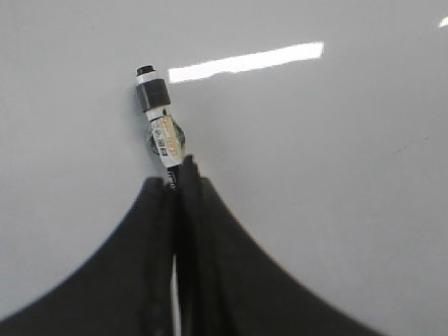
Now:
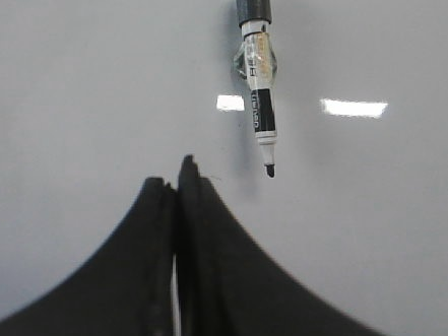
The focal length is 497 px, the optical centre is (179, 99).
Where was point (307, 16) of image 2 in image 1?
[201, 85]
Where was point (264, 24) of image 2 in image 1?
[164, 108]
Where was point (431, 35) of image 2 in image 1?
[308, 78]
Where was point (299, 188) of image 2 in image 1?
hidden
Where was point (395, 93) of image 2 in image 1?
[288, 136]
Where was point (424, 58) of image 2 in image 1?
[306, 100]
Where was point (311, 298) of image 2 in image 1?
on the gripper
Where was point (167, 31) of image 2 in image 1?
[82, 127]
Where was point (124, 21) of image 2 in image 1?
[41, 126]
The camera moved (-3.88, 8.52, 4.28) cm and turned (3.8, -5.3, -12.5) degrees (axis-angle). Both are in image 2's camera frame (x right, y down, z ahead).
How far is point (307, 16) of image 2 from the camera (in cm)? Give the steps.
In image 1: (201, 85)
Lens distortion: small
Corrected for the turn = (201, 85) rotated by (-3.8, 5.3, 12.5) degrees = (246, 128)
Parallax in y = 128 - 16 = 112 px
Pixels from centre = 128 - 99 = 29 px
Depth = (focal length · move down - pixels from centre · move ahead) / parallax = (497 · 8.52 - 29 · 4.28) / 112 = (4234.44 - 124.12) / 112 = 4110.32 / 112 = 36.7 cm
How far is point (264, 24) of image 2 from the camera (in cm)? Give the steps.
In image 1: (164, 108)
Lens distortion: small
Corrected for the turn = (164, 108) rotated by (-3.8, 5.3, 12.5) degrees = (204, 142)
Parallax in y = 142 - 24 = 118 px
Pixels from centre = 142 - 99 = 43 px
Depth = (focal length · move down - pixels from centre · move ahead) / parallax = (497 · 8.52 - 43 · 4.28) / 118 = (4234.44 - 184.04) / 118 = 4050.4 / 118 = 34.3 cm
